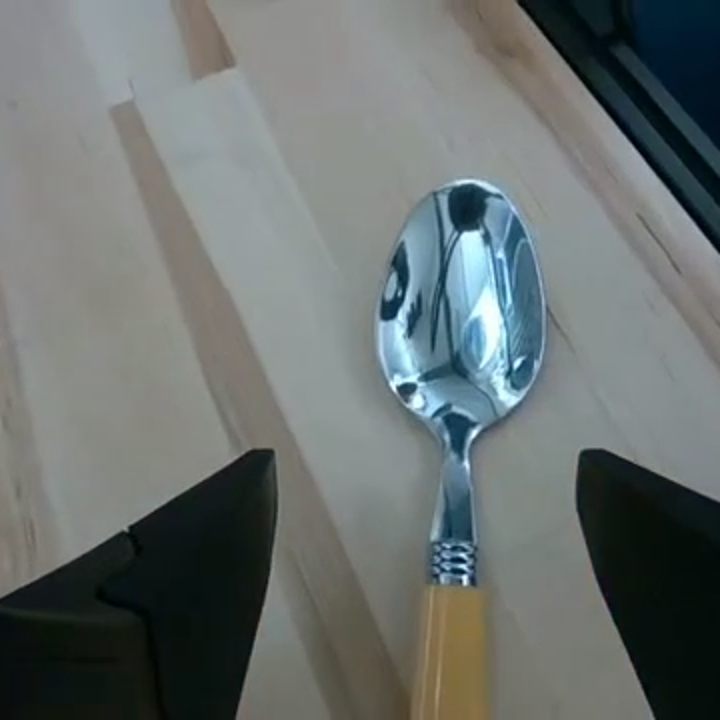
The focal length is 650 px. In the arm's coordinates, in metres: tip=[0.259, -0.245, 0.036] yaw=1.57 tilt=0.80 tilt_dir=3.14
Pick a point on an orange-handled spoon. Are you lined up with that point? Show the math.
Orange-handled spoon: at (461, 401)
Going straight down, the gripper lands at: (414, 529)
Offset right in the picture ~ 0.010 m
Offset up in the picture ~ 0.025 m
Picture right, in the arm's axes = (cos(yaw), sin(yaw)) = (cos(1.57), sin(1.57)) = (0.001, 1.000)
Picture up, in the arm's axes = (-sin(yaw), cos(yaw)) = (-1.000, 0.001)
Move = offset right * picture right + offset up * picture up = 0.010 * (0.001, 1.000) + 0.025 * (-1.000, 0.001) = (-0.025, 0.010) m
Goal = tip + move = (0.259, -0.245) + (-0.025, 0.010) = (0.234, -0.235) m
Distance to move = sqrt((-0.025)**2 + 0.010**2) = 0.027 m
Lined up (within 0.02 m)? 0.027 >= 0.02, so no
